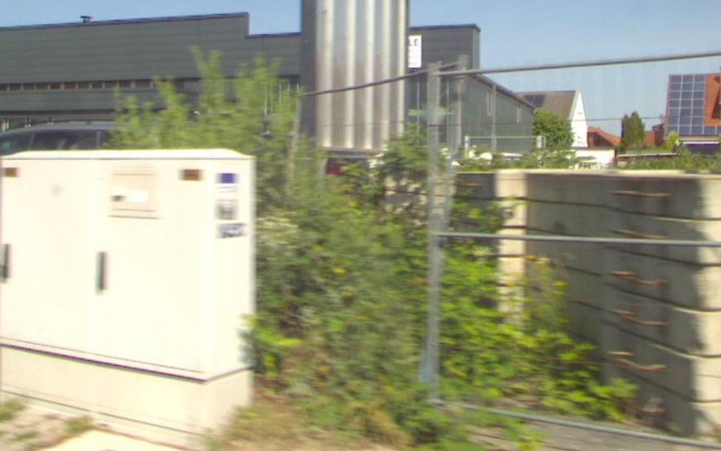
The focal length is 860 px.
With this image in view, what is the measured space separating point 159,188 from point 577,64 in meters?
2.23

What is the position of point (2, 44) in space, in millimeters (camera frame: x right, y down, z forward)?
(-14417, -6923, 33204)

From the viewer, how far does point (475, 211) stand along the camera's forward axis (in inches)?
311

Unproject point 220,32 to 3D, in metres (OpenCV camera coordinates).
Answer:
(-5.10, -6.66, 30.14)

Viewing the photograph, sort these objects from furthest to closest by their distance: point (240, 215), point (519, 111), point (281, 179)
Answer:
point (519, 111), point (281, 179), point (240, 215)

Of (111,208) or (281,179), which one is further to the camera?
(281,179)

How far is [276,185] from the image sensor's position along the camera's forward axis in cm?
530

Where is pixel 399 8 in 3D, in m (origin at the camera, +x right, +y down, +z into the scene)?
(0.60, -3.23, 13.11)

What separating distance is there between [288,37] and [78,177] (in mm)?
25466

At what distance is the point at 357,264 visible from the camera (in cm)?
563

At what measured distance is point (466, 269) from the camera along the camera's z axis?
646 cm

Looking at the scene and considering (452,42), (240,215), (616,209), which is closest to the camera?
(240,215)

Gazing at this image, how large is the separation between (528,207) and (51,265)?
13.1 ft

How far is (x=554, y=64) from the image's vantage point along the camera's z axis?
14.7 ft

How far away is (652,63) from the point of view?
13.6ft

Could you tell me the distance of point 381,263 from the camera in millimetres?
5137

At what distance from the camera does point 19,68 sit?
108 ft

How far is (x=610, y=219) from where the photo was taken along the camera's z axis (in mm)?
5662

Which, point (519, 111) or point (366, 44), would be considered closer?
point (366, 44)

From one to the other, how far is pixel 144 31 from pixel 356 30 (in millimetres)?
22064

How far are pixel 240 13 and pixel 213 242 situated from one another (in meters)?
26.9

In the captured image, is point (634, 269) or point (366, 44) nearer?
point (634, 269)

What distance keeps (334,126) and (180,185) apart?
638cm
